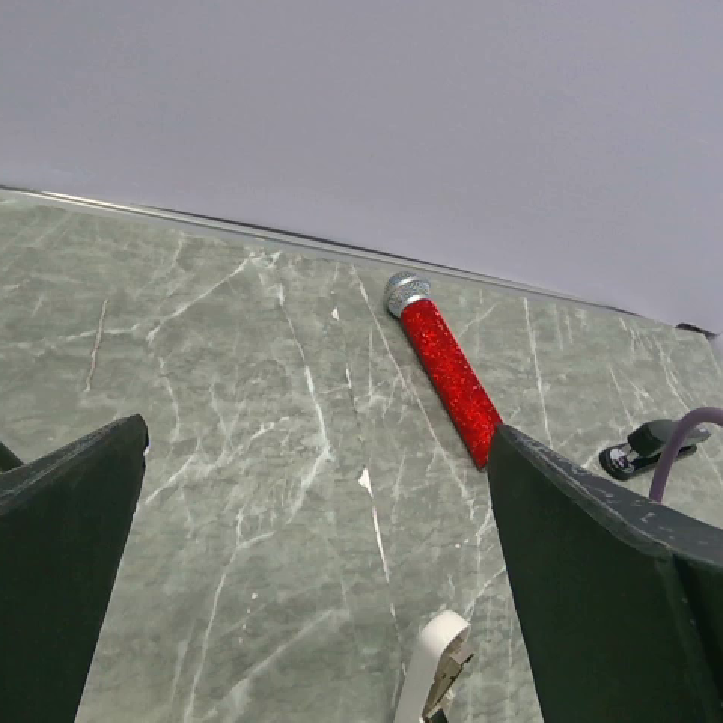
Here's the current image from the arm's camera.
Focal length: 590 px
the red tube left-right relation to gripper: Right
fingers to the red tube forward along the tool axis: 227 mm
